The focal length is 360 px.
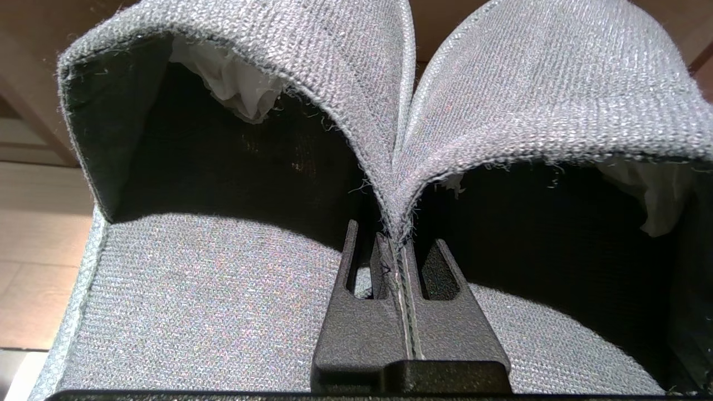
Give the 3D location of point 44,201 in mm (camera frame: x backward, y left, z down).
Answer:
(-814, 716, -3)

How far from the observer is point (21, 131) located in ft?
2.686

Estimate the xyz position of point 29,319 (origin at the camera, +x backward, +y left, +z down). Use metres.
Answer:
(-0.678, 0.625, 0.223)

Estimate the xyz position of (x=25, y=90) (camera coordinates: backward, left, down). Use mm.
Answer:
(-706, 659, -224)

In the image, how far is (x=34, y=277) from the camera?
72.1 cm

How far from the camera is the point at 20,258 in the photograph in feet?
2.430

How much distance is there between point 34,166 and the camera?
864 millimetres

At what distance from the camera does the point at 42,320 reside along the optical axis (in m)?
0.678

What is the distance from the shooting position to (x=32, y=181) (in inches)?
33.09

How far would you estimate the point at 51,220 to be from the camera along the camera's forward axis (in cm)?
78.9

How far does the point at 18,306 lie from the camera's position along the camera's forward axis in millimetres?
691

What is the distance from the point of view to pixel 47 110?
2.473 feet
